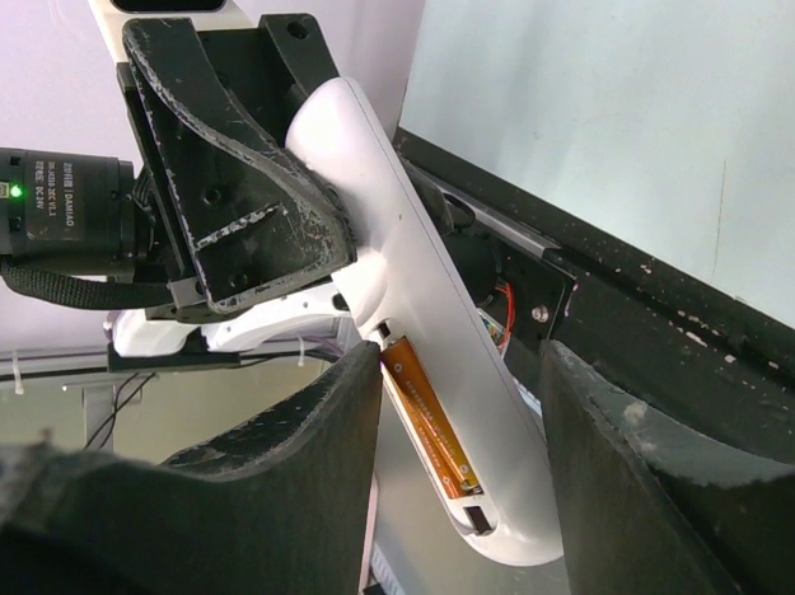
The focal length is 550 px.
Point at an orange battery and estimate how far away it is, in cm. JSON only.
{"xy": [424, 410], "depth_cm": 14.5}
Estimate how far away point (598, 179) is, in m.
0.411
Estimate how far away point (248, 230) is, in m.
0.174
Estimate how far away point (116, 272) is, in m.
0.266
